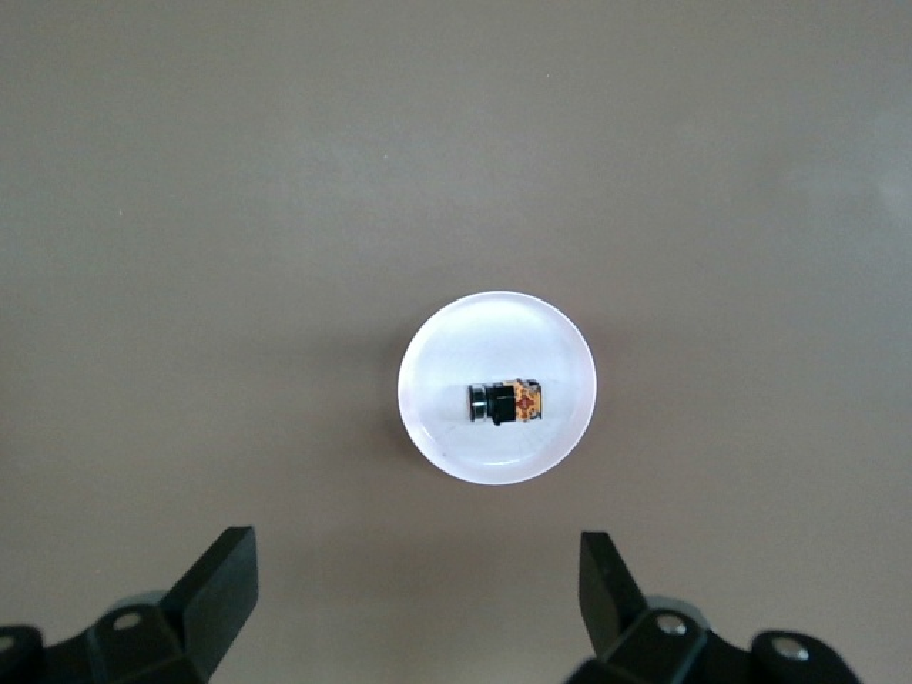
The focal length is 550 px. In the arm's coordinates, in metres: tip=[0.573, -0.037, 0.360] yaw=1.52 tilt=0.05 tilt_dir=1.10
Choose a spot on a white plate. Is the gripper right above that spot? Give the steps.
White plate: at (443, 428)
Where the gripper would land: (428, 358)
Error right in the picture ≈ 0.012 m
Error up in the picture ≈ -0.067 m
Picture right, in the arm's axes = (cos(yaw), sin(yaw)) = (cos(1.52), sin(1.52)) = (0.051, 0.999)
Picture up, in the arm's axes = (-sin(yaw), cos(yaw)) = (-0.999, 0.051)
Move = error right × picture right + error up × picture up = 0.012 × (0.051, 0.999) + (-0.067) × (-0.999, 0.051) = (0.068, 0.009) m
Goal = tip + move = (0.573, -0.037) + (0.068, 0.009) = (0.641, -0.028) m
Length of the move = √(0.068² + 0.009²) = 0.069 m
Lined up (within 0.02 m)? 0.069 ≥ 0.02, so no
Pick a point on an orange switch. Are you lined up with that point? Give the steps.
Orange switch: at (506, 405)
Where the gripper would land: (428, 358)
Error right in the picture ≈ 0.069 m
Error up in the picture ≈ -0.041 m
Picture right, in the arm's axes = (cos(yaw), sin(yaw)) = (cos(1.52), sin(1.52)) = (0.051, 0.999)
Picture up, in the arm's axes = (-sin(yaw), cos(yaw)) = (-0.999, 0.051)
Move = error right × picture right + error up × picture up = 0.069 × (0.051, 0.999) + (-0.041) × (-0.999, 0.051) = (0.044, 0.067) m
Goal = tip + move = (0.573, -0.037) + (0.044, 0.067) = (0.617, 0.030) m
Length of the move = √(0.044² + 0.067²) = 0.080 m
Lined up (within 0.02 m)? 0.080 ≥ 0.02, so no
